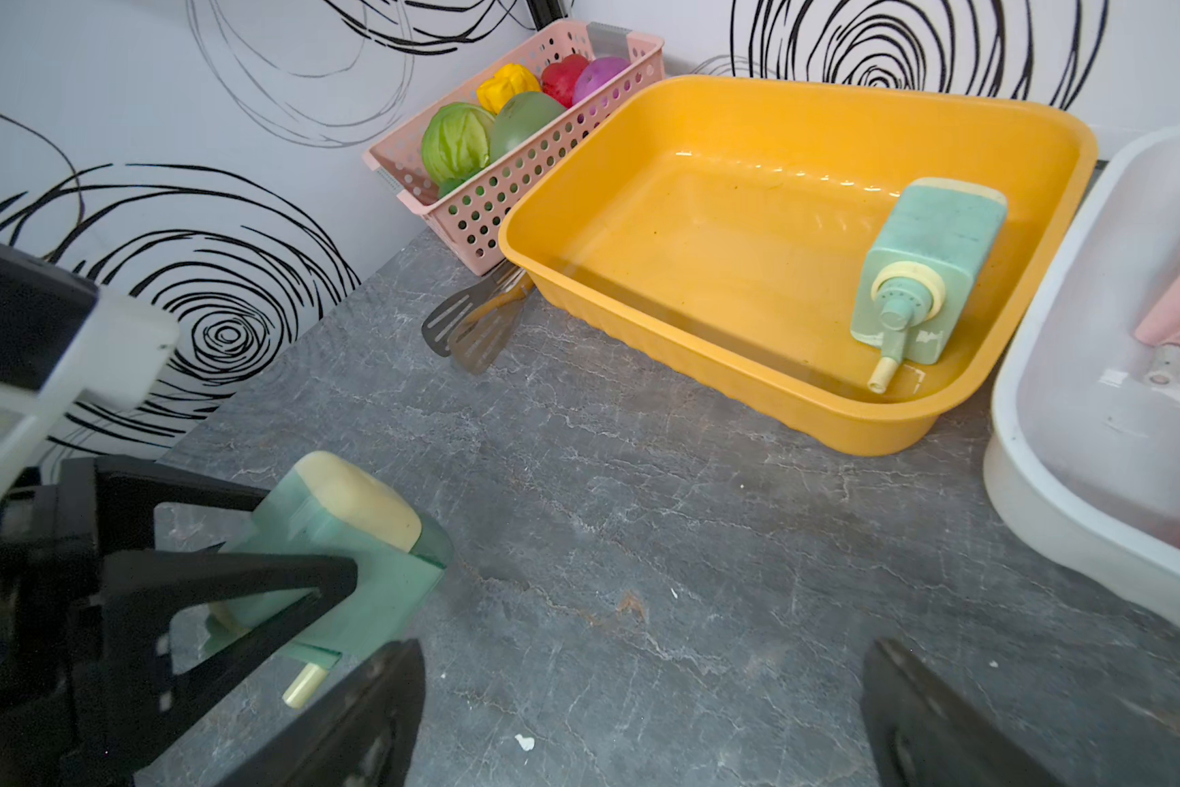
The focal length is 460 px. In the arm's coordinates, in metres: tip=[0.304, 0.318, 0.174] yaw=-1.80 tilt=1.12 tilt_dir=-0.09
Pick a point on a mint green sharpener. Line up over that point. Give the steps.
Mint green sharpener: pixel (353, 533)
Spot straight below the gripper: (737, 723)
Gap right in the image ≈ -0.146 m
Gap up in the image ≈ 0.059 m
Image right, in the arm's axes = (cos(yaw), sin(yaw)) = (cos(-1.80), sin(-1.80)) = (-0.227, -0.974)
Image up, in the arm's axes = (-sin(yaw), cos(yaw)) = (0.974, -0.227)
Move = gap right × image right + gap up × image up = -0.146 × (-0.227, -0.974) + 0.059 × (0.974, -0.227) = (0.091, 0.129) m
Goal = tip + move = (0.304, 0.318) + (0.091, 0.129) = (0.395, 0.447) m
Distance to move = √(0.091² + 0.129²) = 0.158 m
Lined up to begin with (within 0.02 m)? 0.158 ≥ 0.02, so no
